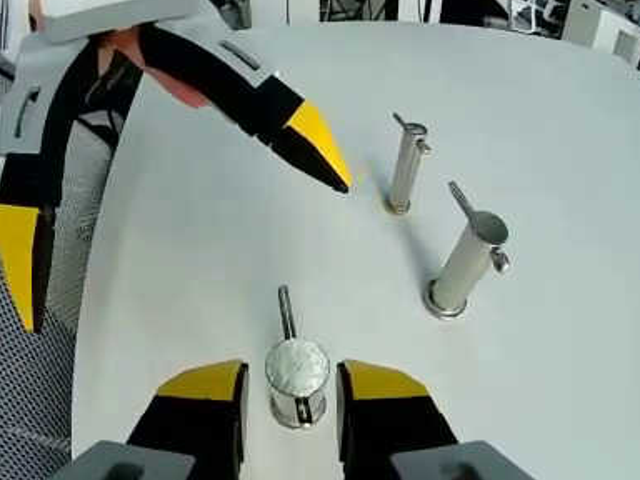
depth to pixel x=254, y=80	0.157 m
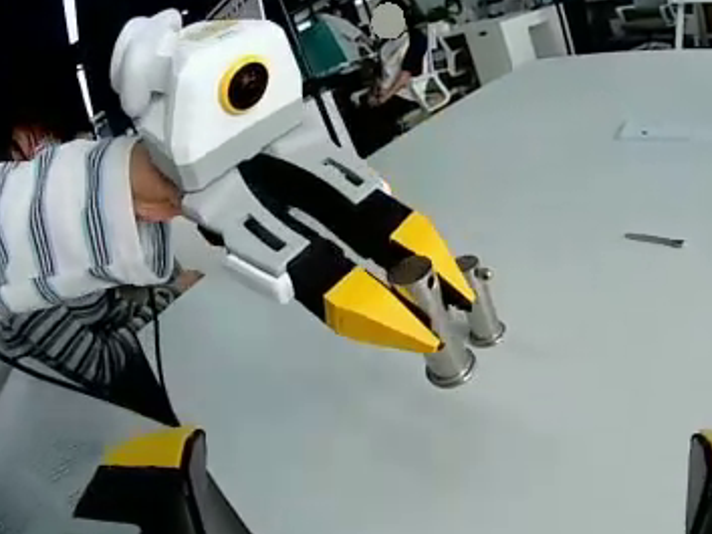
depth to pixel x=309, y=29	1.766 m
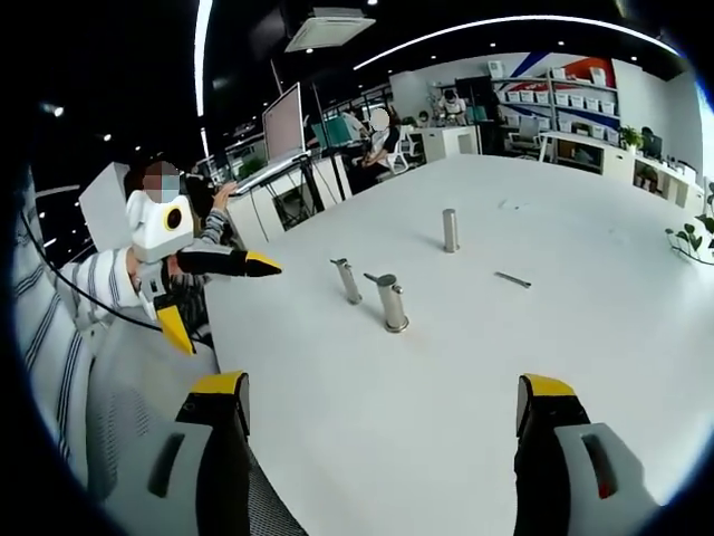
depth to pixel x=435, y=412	0.169 m
